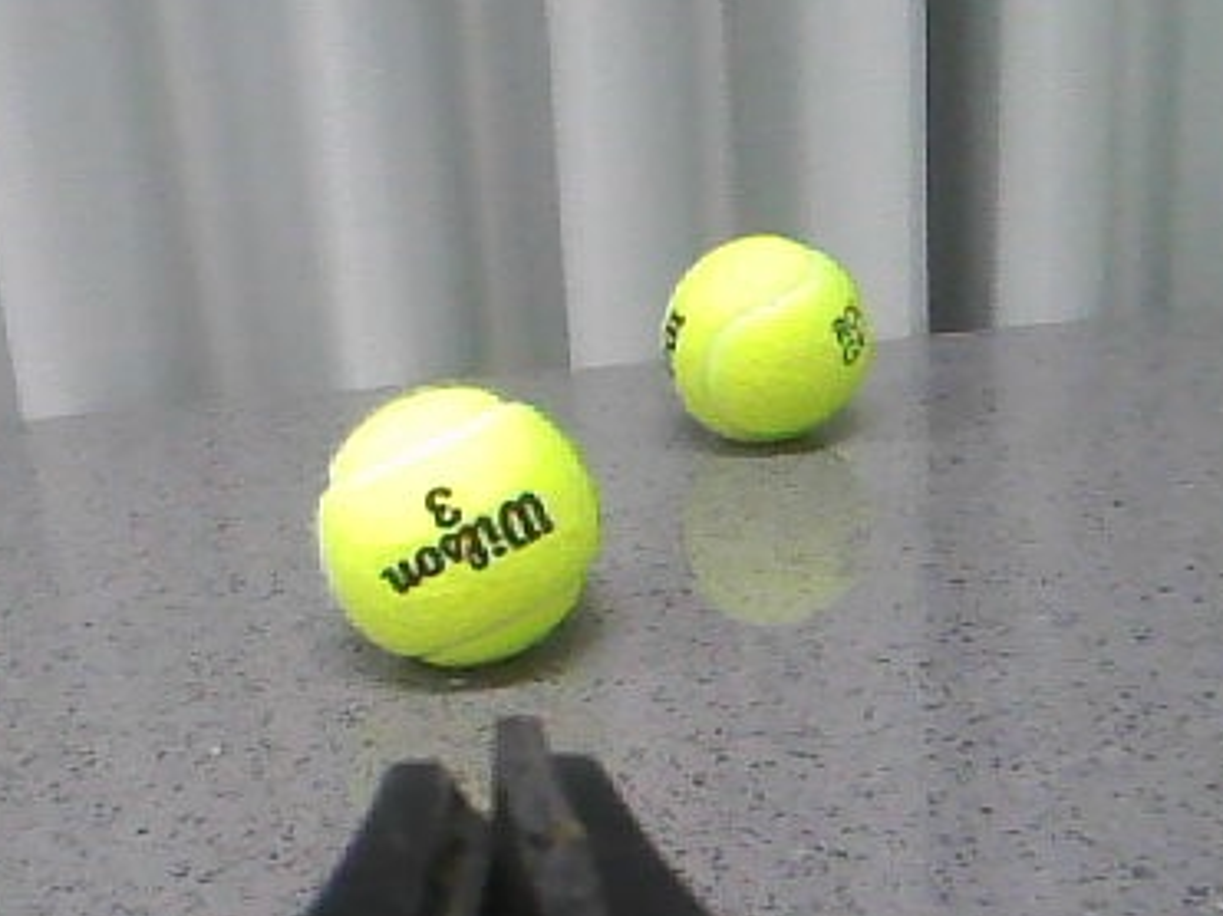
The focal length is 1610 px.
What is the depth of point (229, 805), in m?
0.345
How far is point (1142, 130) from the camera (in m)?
0.664
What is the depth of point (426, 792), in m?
0.112
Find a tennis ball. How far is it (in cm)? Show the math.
Pixel: (463, 502)
Edge pixels: (327, 487), (589, 566)
Span in the image = √((589 − 327)² + (566 − 487)²) = 274 px
True span ≈ 6.5 cm
Depth = focal length × true span ÷ span in the image = 1610 × 6.5 ÷ 274 = 38.2 cm
